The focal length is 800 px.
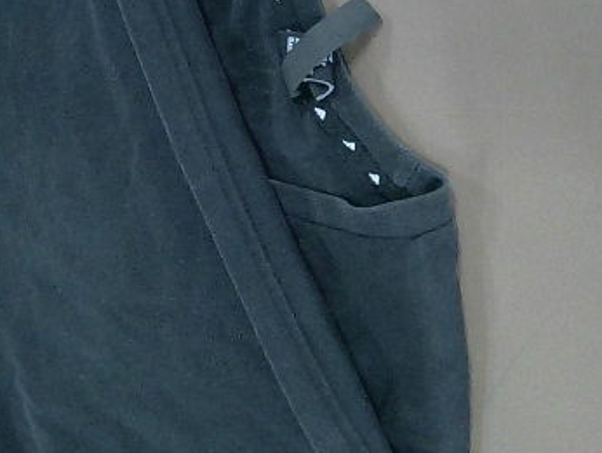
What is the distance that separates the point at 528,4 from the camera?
31.5 centimetres

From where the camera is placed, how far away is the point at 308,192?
14.69 inches

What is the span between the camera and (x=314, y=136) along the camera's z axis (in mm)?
365

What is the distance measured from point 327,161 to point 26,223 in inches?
8.06

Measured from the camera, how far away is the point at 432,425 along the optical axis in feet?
1.18

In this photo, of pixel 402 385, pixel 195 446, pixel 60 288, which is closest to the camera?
pixel 402 385

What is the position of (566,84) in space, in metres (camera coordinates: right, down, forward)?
(0.100, -0.054, 0.314)

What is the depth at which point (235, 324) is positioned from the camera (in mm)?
406

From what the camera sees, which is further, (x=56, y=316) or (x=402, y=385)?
(x=56, y=316)

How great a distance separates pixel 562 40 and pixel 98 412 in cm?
31.7

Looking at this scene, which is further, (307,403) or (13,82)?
(13,82)

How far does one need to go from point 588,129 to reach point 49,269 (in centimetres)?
30.3

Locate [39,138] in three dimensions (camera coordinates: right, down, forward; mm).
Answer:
(-150, -50, 449)

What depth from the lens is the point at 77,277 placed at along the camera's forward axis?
455 millimetres

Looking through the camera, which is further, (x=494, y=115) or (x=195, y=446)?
(x=195, y=446)

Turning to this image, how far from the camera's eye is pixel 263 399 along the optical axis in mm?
405

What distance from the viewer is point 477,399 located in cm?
35.5

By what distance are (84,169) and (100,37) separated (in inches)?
2.92

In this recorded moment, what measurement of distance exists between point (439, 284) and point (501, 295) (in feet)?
0.08

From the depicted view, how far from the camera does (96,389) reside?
461 mm

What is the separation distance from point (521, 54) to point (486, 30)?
0.055 feet

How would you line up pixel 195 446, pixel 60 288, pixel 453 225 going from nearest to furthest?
pixel 453 225
pixel 195 446
pixel 60 288

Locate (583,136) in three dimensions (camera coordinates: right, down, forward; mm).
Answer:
(106, -34, 315)
